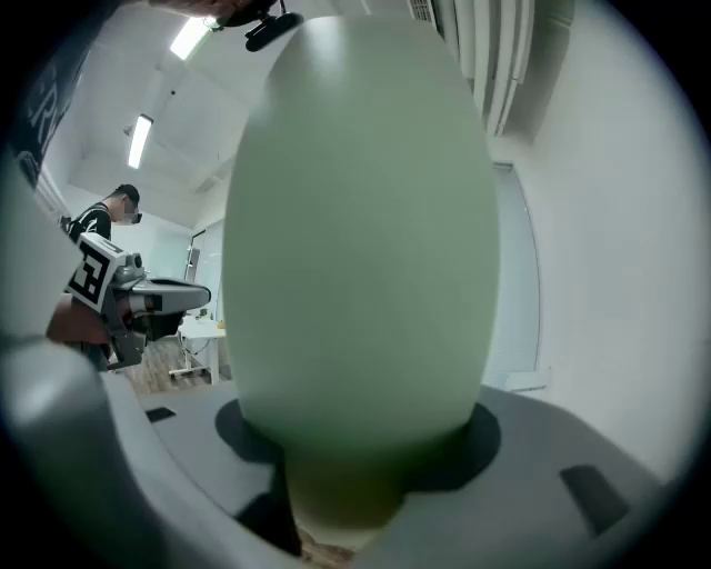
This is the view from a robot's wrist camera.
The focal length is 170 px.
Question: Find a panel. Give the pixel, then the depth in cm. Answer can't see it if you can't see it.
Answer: (361, 221), 4.8 cm

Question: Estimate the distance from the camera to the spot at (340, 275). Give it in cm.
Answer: The camera is separated from the spot at (340, 275) by 5.0 cm.

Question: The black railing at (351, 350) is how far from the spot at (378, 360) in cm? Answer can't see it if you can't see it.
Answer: can't see it

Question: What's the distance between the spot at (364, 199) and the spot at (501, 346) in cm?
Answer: Straight-line distance, the spot at (364, 199) to the spot at (501, 346): 127.5 cm.

